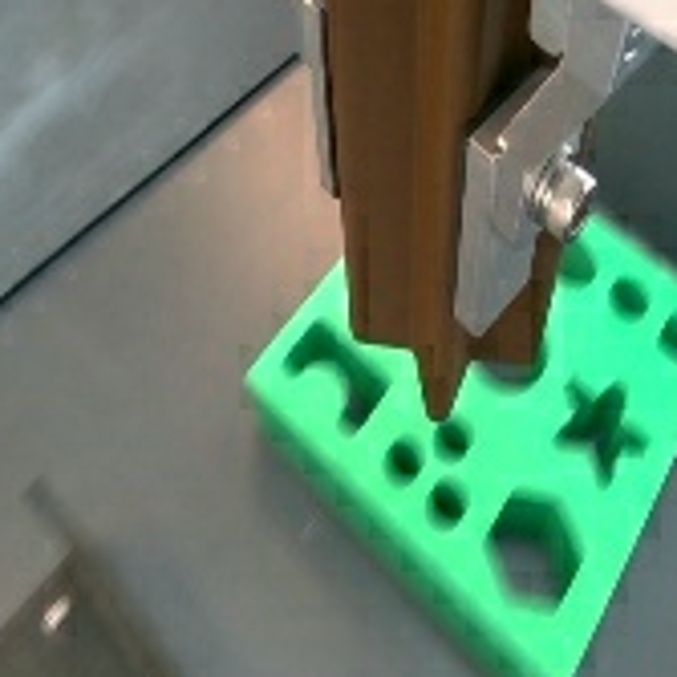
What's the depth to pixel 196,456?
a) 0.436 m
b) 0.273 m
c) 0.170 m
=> a
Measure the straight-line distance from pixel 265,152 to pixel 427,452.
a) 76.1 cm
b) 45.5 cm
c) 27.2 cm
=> c
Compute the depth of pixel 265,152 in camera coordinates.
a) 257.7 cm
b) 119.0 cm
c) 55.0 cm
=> c
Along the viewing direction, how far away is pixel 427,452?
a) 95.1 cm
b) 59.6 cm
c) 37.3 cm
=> c
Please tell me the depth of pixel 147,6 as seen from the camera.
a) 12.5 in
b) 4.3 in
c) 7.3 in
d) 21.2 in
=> d
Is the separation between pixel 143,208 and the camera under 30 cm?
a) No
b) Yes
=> a
